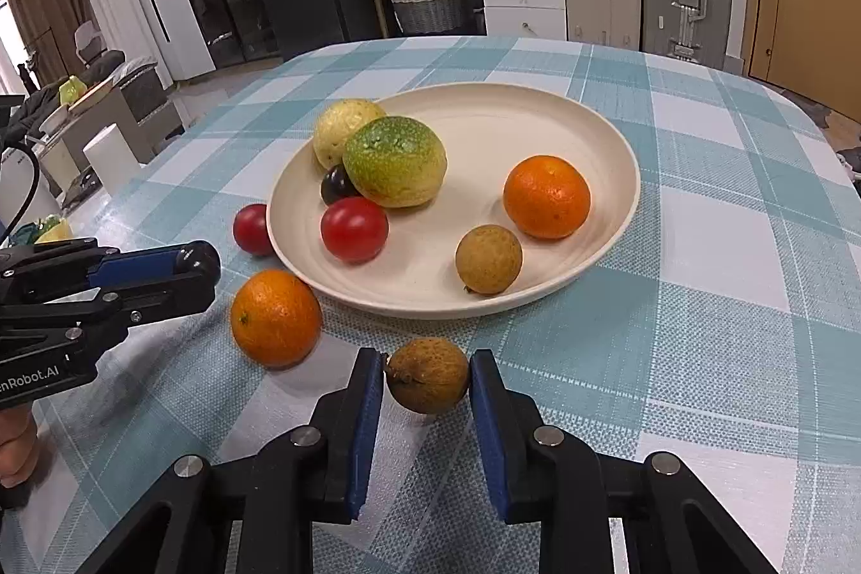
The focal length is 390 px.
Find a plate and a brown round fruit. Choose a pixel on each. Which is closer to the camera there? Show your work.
Plate: pixel (488, 127), depth ≈ 24.9 cm
Brown round fruit: pixel (428, 372), depth ≈ 11.3 cm
Depths: 11.3 < 24.9
Closer to the camera: brown round fruit
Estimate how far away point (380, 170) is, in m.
0.178
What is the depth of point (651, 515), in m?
0.054
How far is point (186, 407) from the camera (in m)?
0.153
